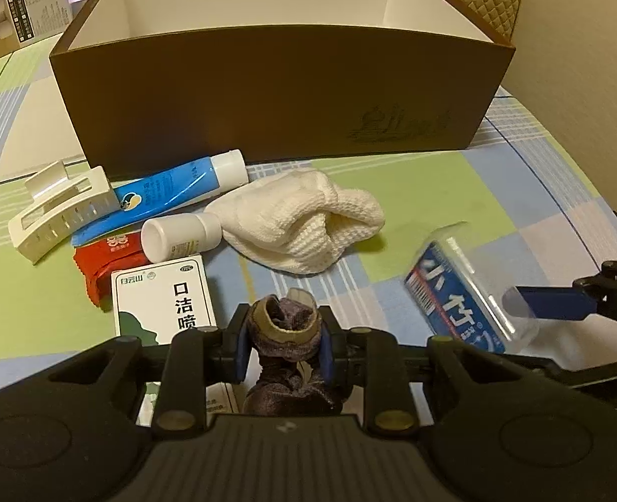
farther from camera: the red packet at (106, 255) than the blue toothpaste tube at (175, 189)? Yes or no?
No.
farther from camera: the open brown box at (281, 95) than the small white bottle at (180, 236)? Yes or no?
Yes.
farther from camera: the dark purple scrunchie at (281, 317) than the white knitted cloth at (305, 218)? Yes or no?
No.
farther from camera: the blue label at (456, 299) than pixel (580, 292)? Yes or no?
Yes.
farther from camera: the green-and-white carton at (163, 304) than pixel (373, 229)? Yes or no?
No.
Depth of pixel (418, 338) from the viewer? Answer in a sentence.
The camera is separated from pixel (418, 338) by 8.9 in.
